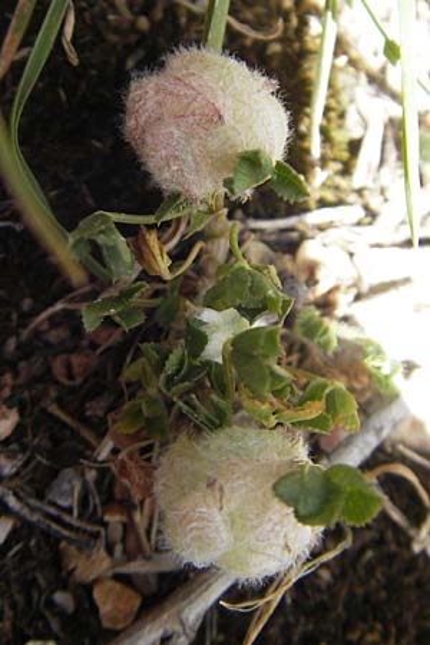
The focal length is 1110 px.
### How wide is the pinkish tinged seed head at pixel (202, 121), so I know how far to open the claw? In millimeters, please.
12

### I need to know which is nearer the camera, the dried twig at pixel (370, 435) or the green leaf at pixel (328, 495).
green leaf

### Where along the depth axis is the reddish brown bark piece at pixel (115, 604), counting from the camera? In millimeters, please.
94

